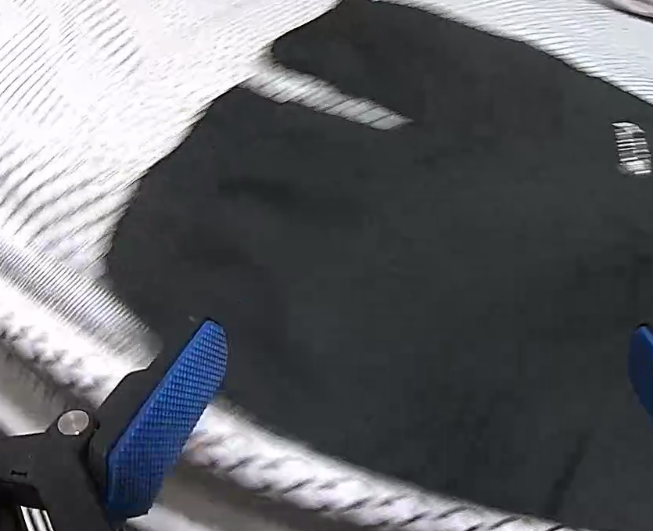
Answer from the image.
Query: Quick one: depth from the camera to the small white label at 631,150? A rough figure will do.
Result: Close to 30 centimeters.
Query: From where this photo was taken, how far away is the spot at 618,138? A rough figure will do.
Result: 31 centimeters.
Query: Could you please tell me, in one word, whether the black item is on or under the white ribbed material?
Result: On
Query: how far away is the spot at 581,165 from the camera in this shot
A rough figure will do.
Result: Roughly 28 centimeters from the viewpoint.
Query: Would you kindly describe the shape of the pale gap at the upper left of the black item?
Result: It is a long, narrow strip.
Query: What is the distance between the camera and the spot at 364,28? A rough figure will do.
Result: The depth is 36 centimeters.
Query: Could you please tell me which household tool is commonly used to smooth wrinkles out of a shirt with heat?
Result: A clothes iron
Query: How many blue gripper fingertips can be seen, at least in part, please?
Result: Two
